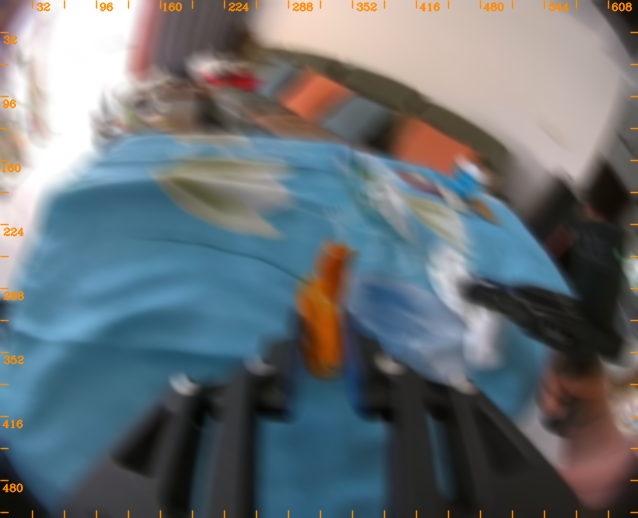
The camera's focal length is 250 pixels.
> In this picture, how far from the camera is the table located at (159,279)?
About 123 mm
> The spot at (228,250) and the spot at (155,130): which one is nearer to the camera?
The spot at (228,250)
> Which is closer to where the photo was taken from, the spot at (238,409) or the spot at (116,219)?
The spot at (238,409)
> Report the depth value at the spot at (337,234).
About 207 mm
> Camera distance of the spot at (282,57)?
About 1663 mm
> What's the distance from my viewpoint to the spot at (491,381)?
About 151 mm
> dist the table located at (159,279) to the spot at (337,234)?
About 143 mm
